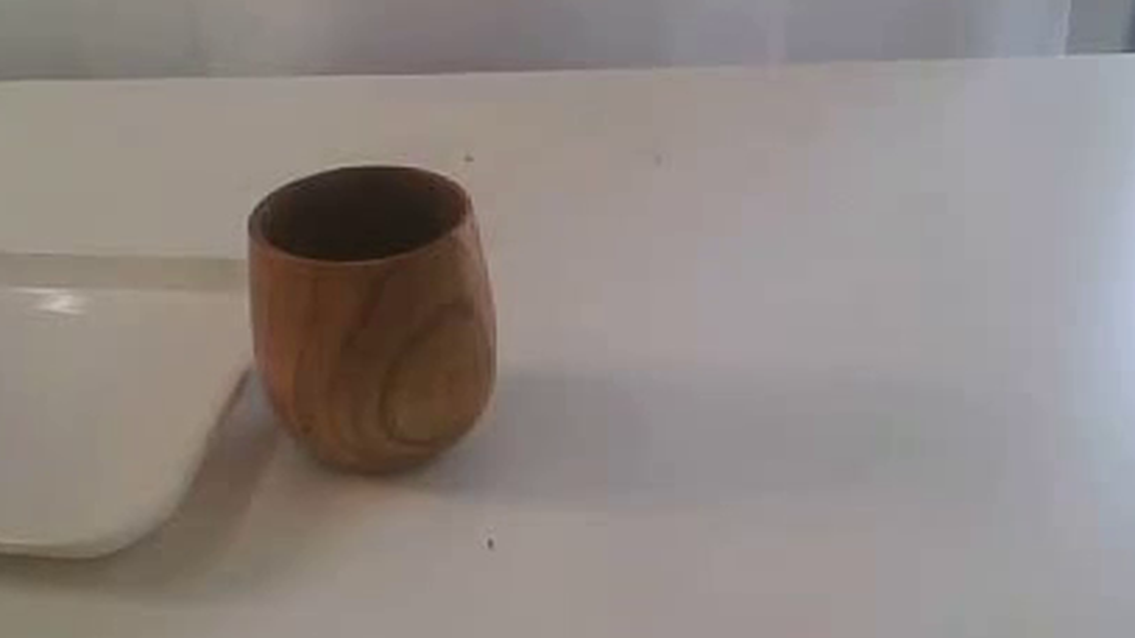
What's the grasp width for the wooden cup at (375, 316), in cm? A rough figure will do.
7 cm
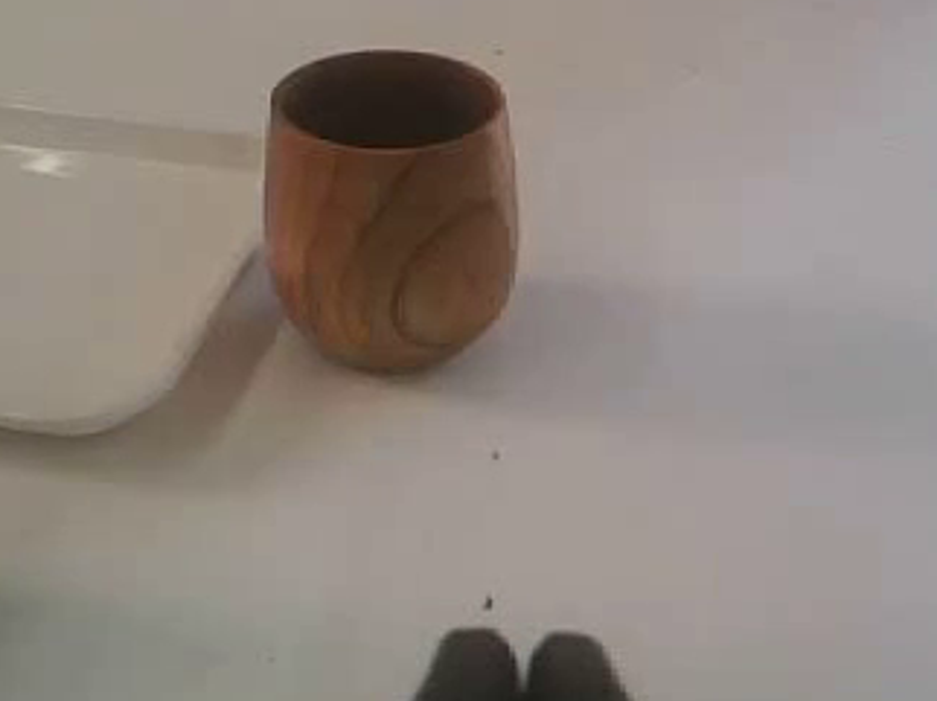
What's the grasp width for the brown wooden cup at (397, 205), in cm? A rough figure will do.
7 cm
